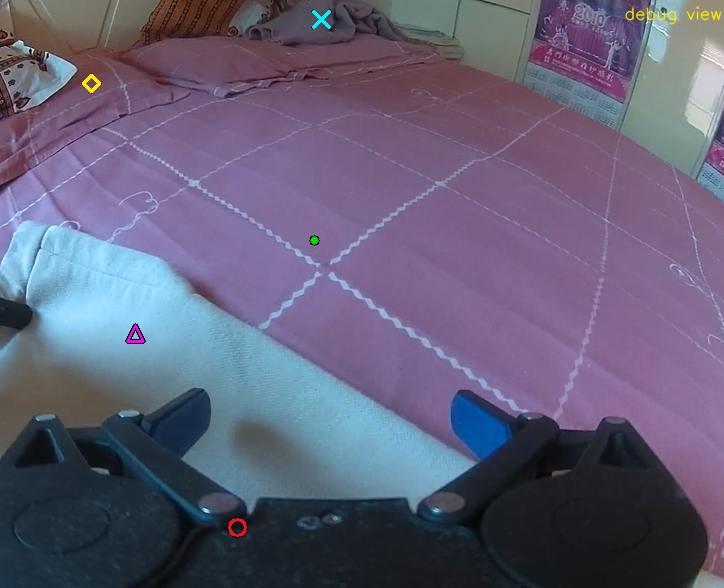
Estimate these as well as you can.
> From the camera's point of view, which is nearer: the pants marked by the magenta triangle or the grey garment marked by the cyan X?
The pants.
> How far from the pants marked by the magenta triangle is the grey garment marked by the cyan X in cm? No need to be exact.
88 centimetres.
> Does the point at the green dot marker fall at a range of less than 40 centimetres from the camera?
Yes.
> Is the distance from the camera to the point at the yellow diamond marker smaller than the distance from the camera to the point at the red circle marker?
No.
